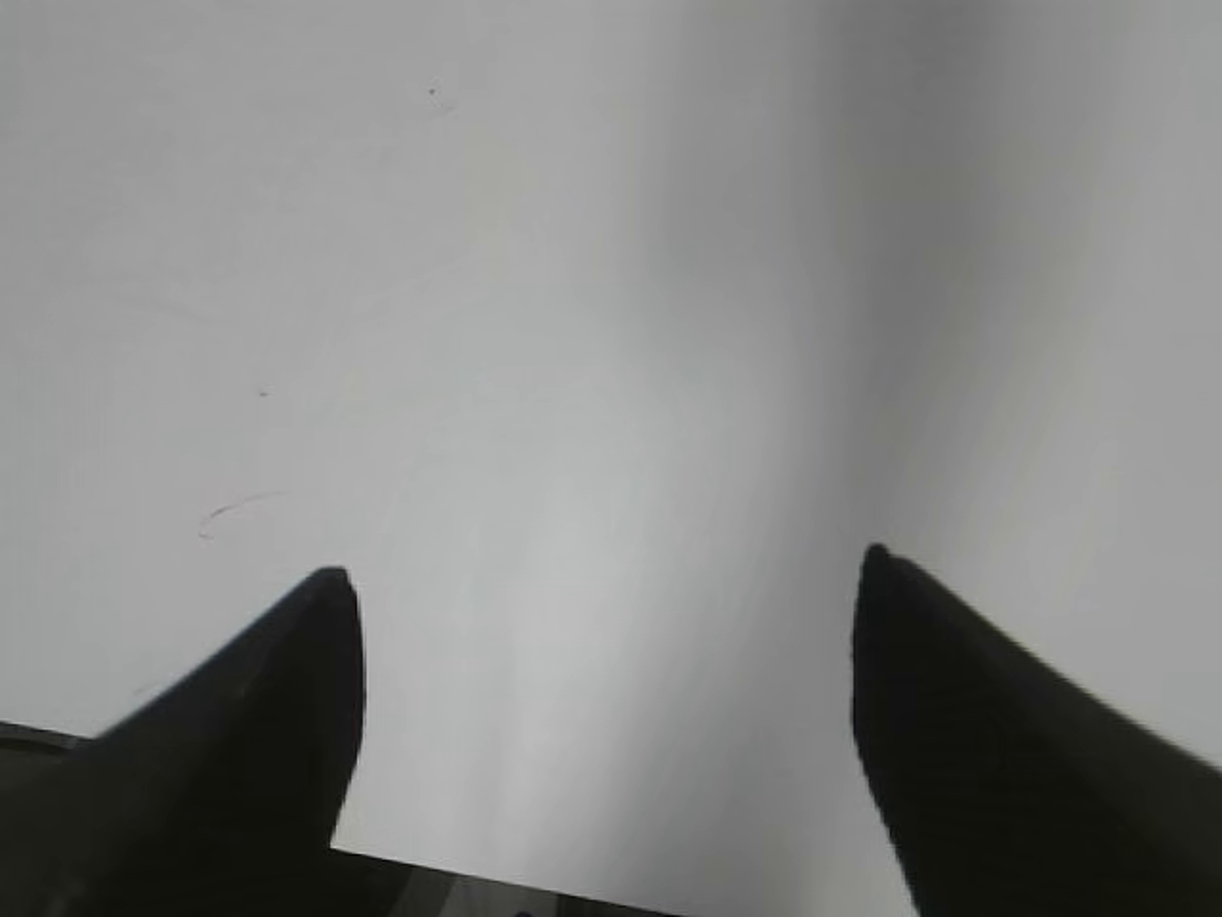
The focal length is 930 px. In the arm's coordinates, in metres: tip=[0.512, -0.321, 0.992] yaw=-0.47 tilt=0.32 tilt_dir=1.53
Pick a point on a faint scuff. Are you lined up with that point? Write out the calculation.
Faint scuff: at (233, 507)
Going straight down, the gripper lands at: (673, 417)
Error right in the picture ≈ -0.159 m
Error up in the picture ≈ -0.035 m
Picture right, in the arm's axes = (cos(yaw), sin(yaw)) = (cos(-0.47), sin(-0.47)) = (0.892, -0.453)
Picture up, in the arm's axes = (-sin(yaw), cos(yaw)) = (0.453, 0.892)
Move = error right × picture right + error up × picture up = -0.159 × (0.892, -0.453) + (-0.035) × (0.453, 0.892) = (-0.158, 0.041) m
New position = tip + move = (0.512, -0.321) + (-0.158, 0.041) = (0.354, -0.280) m
Length of the move = √((-0.158)² + 0.041²) = 0.163 m
Lined up (within 0.02 m)? 0.163 ≥ 0.02, so no
